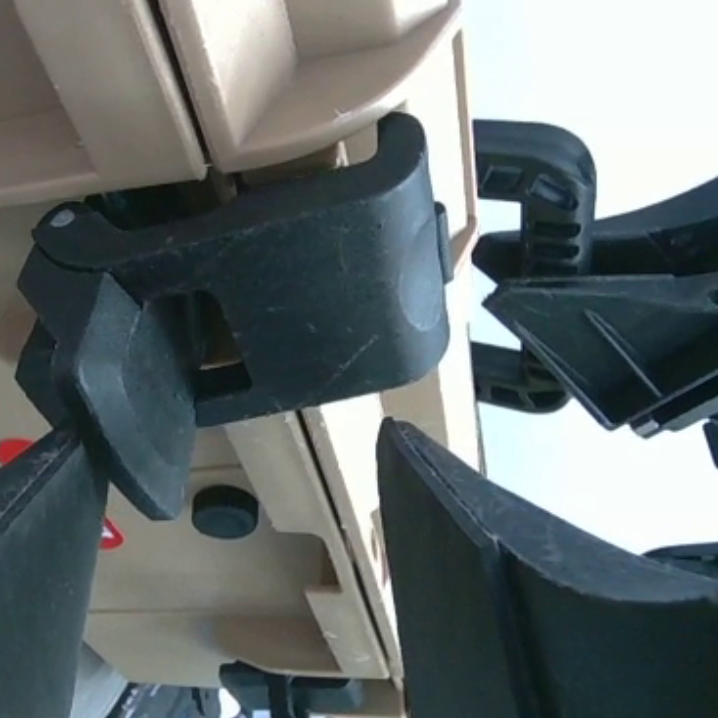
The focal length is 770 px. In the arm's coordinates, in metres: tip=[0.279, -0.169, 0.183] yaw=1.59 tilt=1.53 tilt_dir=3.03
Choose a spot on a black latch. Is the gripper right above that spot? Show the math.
Black latch: at (323, 269)
Where the gripper would land: (241, 426)
Offset right in the image ≈ -0.030 m, ignoring height (the point only appears right of the landing spot because of the viewpoint)
Offset up in the image ≈ 0.013 m
Image right, in the arm's axes = (cos(yaw), sin(yaw)) = (cos(1.59), sin(1.59)) = (-0.019, 1.000)
Image up, in the arm's axes = (-sin(yaw), cos(yaw)) = (-1.000, -0.019)
Move = offset right × image right + offset up × image up = -0.030 × (-0.019, 1.000) + 0.013 × (-1.000, -0.019) = (-0.012, -0.030) m
New position = tip + move = (0.279, -0.169) + (-0.012, -0.030) = (0.267, -0.199) m
Length of the move = √((-0.012)² + (-0.030)²) = 0.032 m
Lined up (within 0.02 m)? 0.032 ≥ 0.02, so no
